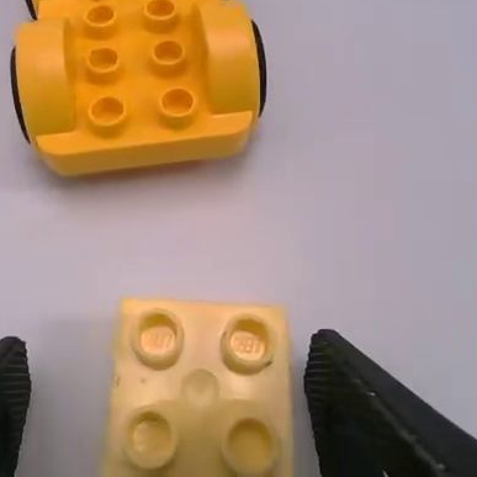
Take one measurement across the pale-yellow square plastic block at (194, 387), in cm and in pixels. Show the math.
True size ≈ 3.1 cm
Edges: (112, 387), (291, 387)
Size in pixels = 291 - 112 = 179 px
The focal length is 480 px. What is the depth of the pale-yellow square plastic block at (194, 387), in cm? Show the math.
Depth = focal length × true size / size in pixels = 480 × 3.1 / 179 = 8.3 cm
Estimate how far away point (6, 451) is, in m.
0.083
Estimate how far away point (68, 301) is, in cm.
11.3
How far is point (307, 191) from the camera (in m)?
0.126
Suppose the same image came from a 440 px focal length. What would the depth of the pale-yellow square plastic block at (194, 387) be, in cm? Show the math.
Depth = focal length × true size / size in pixels = 440 × 3.1 / 179 = 7.6 cm
